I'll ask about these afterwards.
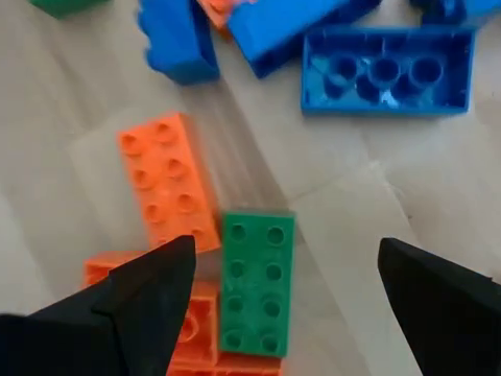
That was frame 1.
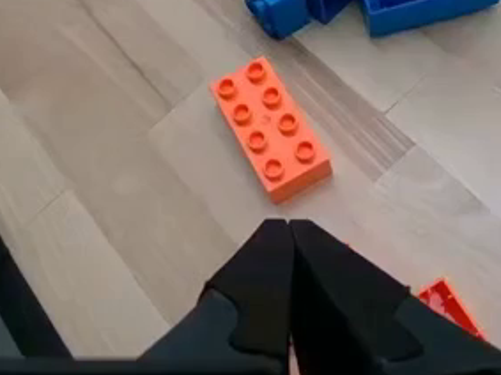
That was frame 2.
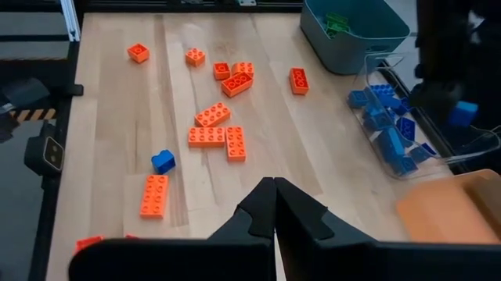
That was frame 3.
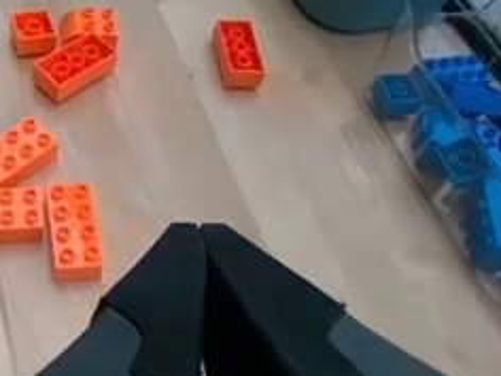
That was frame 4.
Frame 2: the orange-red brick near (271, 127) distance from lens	0.26 m
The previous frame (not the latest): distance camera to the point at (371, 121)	0.53 m
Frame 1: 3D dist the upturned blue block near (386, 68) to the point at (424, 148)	0.04 m
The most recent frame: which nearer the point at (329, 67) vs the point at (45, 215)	the point at (45, 215)
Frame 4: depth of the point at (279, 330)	0.07 m
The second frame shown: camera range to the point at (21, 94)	0.32 m
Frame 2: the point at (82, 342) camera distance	0.27 m
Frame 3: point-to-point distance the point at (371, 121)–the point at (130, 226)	0.49 m
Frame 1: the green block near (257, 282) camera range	0.15 m
